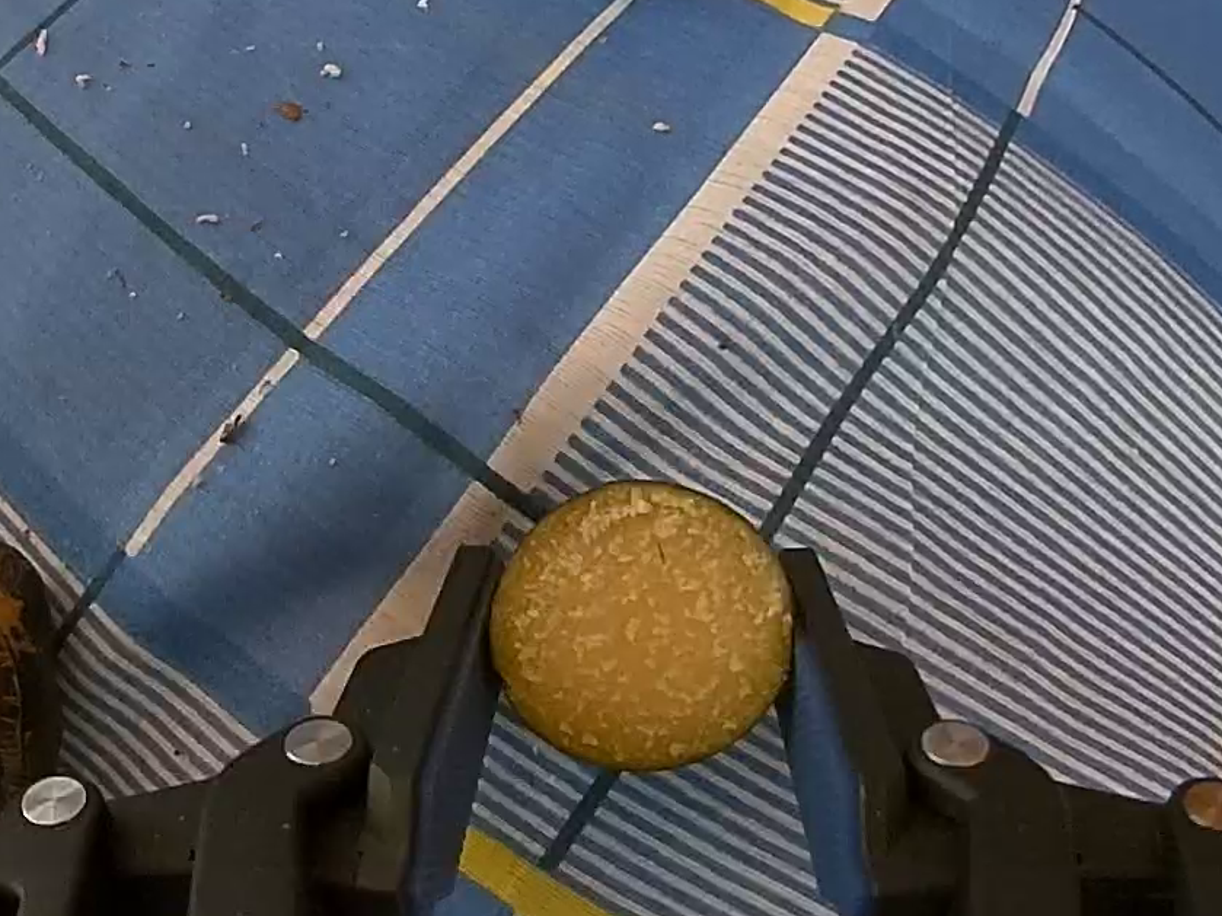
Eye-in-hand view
Which of the cloth and the small tan ball-shaped fruit near [640, 615] is at the front, depth-wise?
Answer:
the small tan ball-shaped fruit
Determine the physical width of the small tan ball-shaped fruit near [640, 615]. Report lengths in millimetres. A rough figure will do.
Answer:
35 mm wide.
